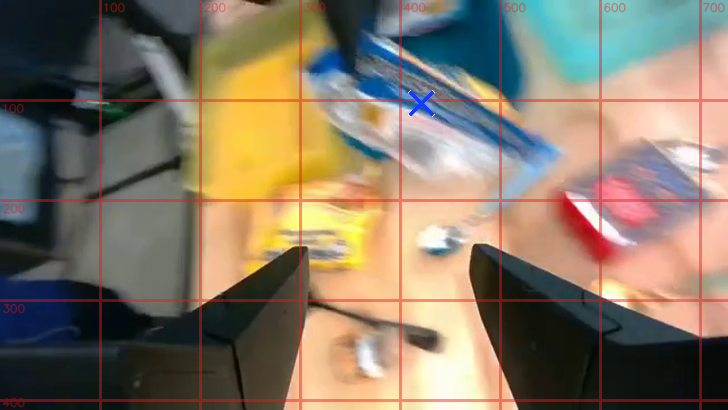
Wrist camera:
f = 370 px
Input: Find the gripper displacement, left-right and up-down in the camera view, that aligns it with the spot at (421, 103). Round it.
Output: 0.02 m to the right / 0.04 m up.
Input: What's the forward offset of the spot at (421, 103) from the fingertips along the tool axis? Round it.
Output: Roughly 0.09 m.
